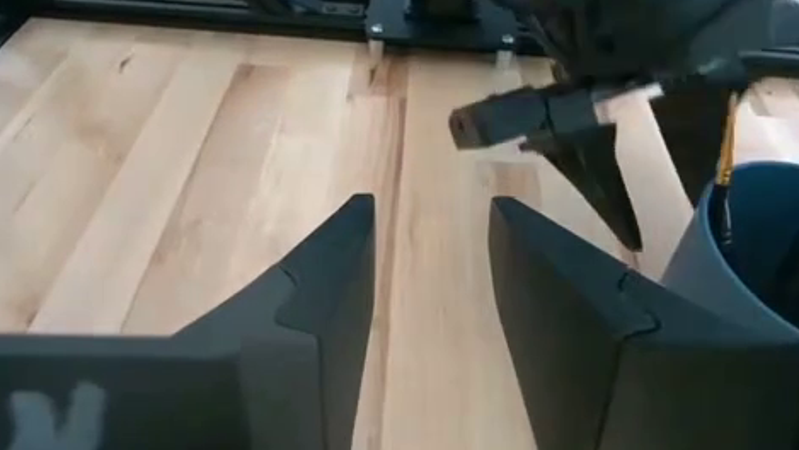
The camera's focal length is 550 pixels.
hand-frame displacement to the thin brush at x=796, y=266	151 mm to the right, then 63 mm down, then 93 mm forward.
